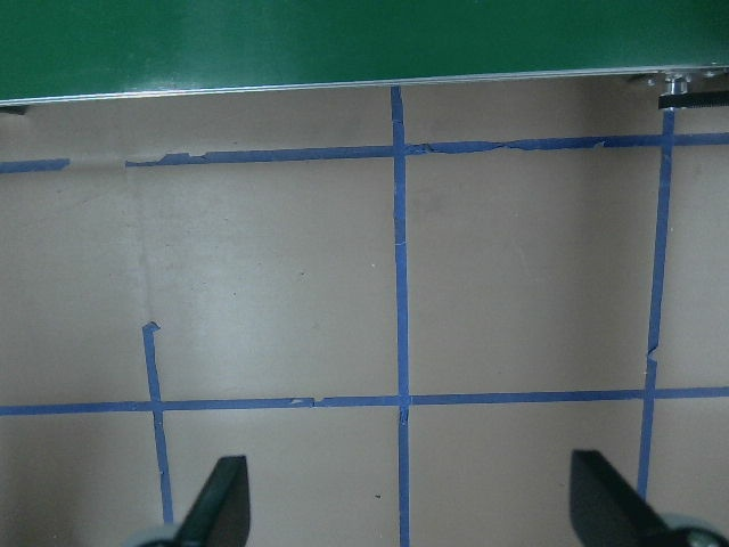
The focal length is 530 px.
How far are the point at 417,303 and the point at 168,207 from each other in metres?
0.251

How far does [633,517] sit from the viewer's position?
0.111 meters

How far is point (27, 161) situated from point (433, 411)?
1.481 feet

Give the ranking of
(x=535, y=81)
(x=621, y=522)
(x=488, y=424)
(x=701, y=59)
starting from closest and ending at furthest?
(x=621, y=522), (x=701, y=59), (x=535, y=81), (x=488, y=424)

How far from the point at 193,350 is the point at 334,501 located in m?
0.213

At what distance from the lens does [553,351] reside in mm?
509

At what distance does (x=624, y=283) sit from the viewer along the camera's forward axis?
49.5cm

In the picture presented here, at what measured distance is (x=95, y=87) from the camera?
0.402 metres

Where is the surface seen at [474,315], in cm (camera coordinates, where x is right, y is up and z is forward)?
(10.1, -4.0, 50.4)

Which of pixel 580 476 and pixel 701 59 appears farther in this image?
pixel 701 59

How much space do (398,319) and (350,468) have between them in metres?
0.165

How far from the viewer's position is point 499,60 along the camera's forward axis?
39.2 cm

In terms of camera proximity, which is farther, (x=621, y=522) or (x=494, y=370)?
(x=494, y=370)

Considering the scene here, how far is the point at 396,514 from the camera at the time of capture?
545 mm

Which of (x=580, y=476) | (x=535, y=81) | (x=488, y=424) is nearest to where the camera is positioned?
(x=580, y=476)

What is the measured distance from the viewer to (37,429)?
0.536 meters

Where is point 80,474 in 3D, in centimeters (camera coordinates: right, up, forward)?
(-30.0, -21.0, 54.5)

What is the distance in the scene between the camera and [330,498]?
0.543 metres

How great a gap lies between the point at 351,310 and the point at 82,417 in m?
0.296

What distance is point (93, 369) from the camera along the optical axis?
523 millimetres

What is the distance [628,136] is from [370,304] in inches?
10.96

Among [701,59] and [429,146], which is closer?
[701,59]

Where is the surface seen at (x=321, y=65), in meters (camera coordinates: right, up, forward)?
(-0.036, 0.155, 0.395)
